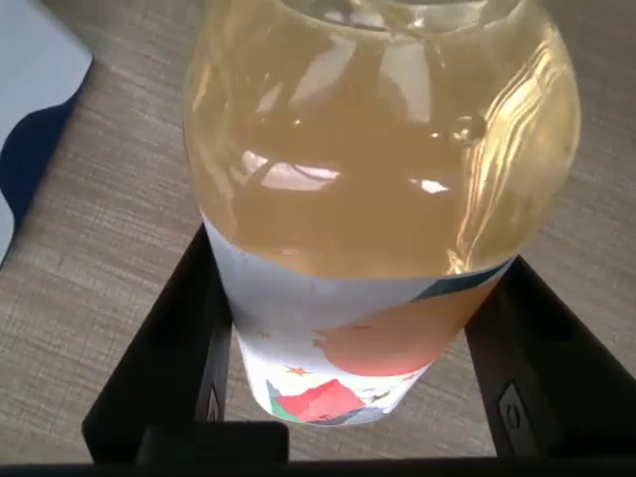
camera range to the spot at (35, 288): 6.7 inches
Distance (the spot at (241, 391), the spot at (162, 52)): 5.9 inches
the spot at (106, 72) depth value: 7.1 inches
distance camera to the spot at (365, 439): 7.0 inches
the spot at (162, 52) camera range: 7.3 inches
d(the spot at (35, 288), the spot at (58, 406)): 1.9 inches
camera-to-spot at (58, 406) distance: 6.6 inches
